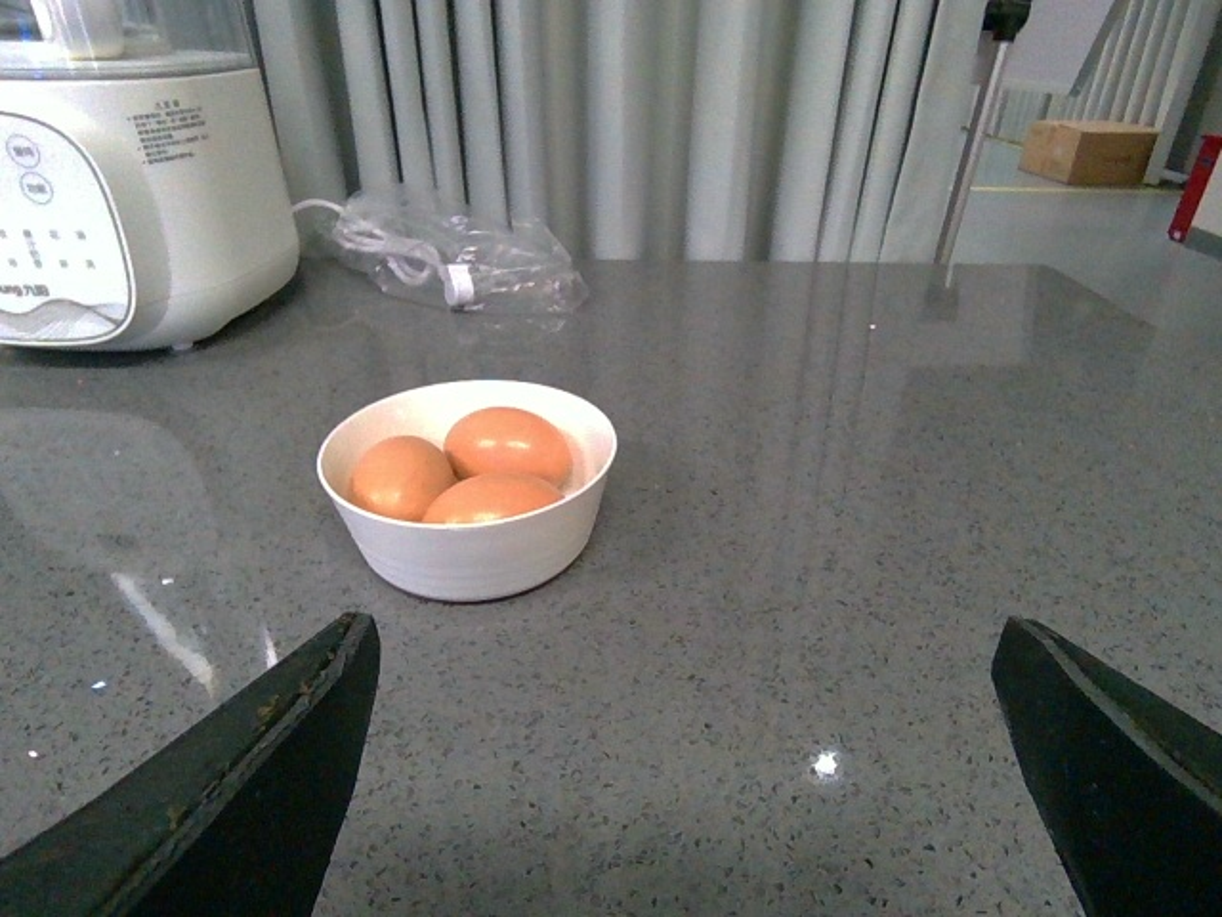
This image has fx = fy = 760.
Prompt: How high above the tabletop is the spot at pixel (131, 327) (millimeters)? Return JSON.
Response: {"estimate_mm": 33}

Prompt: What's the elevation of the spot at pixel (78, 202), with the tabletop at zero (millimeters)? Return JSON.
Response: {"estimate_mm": 107}

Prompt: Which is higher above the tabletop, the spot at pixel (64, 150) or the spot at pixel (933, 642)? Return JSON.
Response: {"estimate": "spot at pixel (64, 150)"}

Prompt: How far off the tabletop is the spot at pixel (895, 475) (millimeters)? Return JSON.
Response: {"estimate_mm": 0}

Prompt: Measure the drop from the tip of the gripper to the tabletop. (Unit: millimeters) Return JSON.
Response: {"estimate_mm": 126}

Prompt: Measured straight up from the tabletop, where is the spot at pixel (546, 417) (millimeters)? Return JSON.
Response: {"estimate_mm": 38}

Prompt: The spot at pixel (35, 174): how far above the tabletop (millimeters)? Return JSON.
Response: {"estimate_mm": 122}

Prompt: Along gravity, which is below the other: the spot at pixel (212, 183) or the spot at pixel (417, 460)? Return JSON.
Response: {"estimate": "spot at pixel (417, 460)"}

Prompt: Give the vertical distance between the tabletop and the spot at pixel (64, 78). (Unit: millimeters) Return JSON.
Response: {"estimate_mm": 168}

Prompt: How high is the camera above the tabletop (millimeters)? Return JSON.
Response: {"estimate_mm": 197}

